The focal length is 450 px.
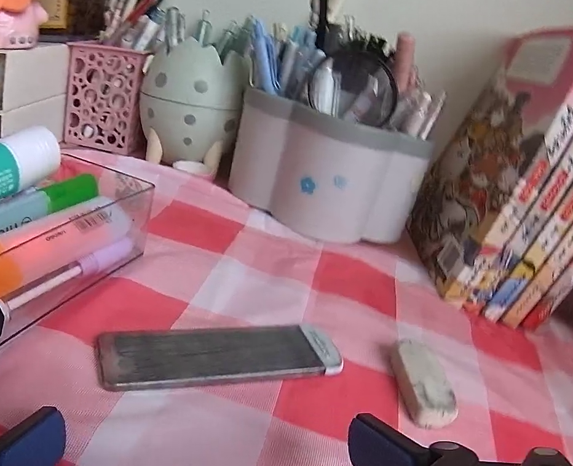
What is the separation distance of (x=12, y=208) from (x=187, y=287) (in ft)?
0.319

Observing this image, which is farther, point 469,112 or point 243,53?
point 469,112

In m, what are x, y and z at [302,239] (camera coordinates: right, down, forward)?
(0.011, 0.004, 0.322)

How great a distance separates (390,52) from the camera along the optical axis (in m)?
0.310

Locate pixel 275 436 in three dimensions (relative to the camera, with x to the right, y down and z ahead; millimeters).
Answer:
(-3, 76, 161)

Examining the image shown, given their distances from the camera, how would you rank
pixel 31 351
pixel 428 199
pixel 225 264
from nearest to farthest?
pixel 31 351
pixel 225 264
pixel 428 199

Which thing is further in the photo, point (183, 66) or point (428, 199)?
point (428, 199)

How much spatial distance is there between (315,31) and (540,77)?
6.61 inches

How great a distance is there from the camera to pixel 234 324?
0.216 metres

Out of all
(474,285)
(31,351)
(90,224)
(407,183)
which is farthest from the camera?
(407,183)

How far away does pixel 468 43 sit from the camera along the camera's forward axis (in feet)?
1.260

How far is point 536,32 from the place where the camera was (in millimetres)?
324

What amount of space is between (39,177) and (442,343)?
238 millimetres

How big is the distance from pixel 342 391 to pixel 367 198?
156 mm

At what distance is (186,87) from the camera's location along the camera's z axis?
338 mm

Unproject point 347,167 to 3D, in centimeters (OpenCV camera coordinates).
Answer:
(4.1, -4.3, 29.9)

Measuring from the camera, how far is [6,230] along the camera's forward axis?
0.576 feet

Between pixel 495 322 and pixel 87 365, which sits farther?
pixel 495 322

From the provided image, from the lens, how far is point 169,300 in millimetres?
220

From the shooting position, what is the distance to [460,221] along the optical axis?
1.073 ft

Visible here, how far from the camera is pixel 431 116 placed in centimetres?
34.7

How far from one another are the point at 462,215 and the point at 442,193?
0.179 ft

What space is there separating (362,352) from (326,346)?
24 millimetres
